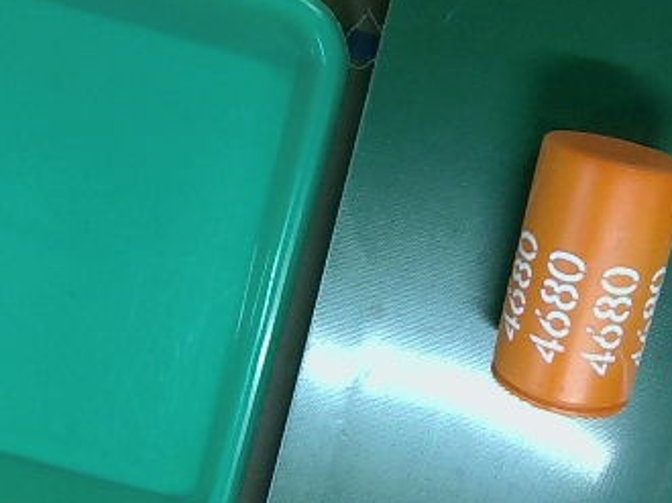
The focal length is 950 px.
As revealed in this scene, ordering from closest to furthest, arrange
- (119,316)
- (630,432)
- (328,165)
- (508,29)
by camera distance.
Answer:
(508,29)
(630,432)
(328,165)
(119,316)

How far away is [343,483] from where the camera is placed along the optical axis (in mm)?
344

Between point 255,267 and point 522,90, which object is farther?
point 255,267

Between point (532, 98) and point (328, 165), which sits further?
point (328, 165)

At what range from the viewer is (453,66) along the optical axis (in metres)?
0.296

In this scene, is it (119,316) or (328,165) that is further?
(119,316)

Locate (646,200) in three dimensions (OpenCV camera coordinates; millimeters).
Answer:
(89, -15, 264)

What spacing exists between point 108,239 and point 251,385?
84 millimetres

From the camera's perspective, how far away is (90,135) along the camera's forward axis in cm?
38.8

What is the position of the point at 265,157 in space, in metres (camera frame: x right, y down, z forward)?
(-0.028, -0.037, 0.383)

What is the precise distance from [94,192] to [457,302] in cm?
16.3

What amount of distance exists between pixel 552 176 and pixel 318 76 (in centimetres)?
10.8

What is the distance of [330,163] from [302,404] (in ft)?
0.320

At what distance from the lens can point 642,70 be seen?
11.32 inches

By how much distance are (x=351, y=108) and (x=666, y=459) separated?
0.176 m

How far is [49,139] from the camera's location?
0.390 metres

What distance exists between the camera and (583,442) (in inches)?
12.79

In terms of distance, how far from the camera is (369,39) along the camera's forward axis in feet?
1.196

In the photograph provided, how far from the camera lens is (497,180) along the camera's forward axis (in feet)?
0.998

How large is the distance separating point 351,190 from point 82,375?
0.563ft

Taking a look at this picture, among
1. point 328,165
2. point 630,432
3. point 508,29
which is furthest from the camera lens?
point 328,165

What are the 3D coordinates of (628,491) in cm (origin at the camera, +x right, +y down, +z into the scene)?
(10.3, 8.5, 32.8)

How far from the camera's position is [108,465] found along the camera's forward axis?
431 mm
